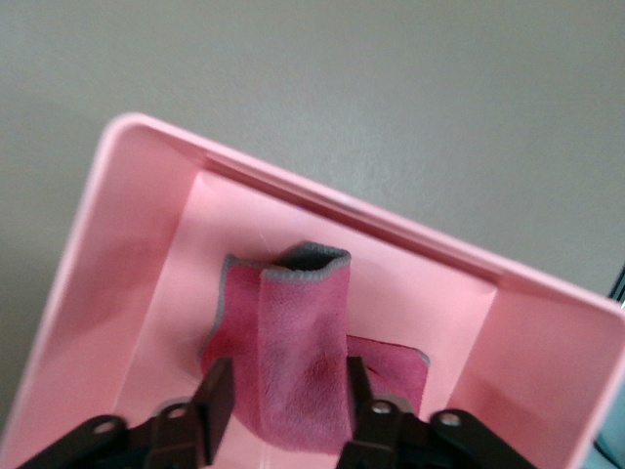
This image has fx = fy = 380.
Who's closer to the camera, the spot at pixel (181, 263) or the spot at pixel (527, 378)?
That would be the spot at pixel (527, 378).
Who's closer to the camera, the spot at pixel (92, 91) or the spot at pixel (123, 128)?
That would be the spot at pixel (123, 128).
What depth does the camera see the spot at pixel (143, 376) at? [centimeters] No need to be exact.
Approximately 26 cm.
camera to the spot at pixel (563, 222) distance pls
[centimeters] No need to be exact.
26 cm, roughly.
What's the camera depth reading for the spot at pixel (41, 152)? [centimeters] No need to be exact.
Close to 25 cm.
what's the real distance the spot at pixel (92, 91) to the spot at pixel (527, 378)
[centimeters] No need to be exact.
Estimated: 32 cm.
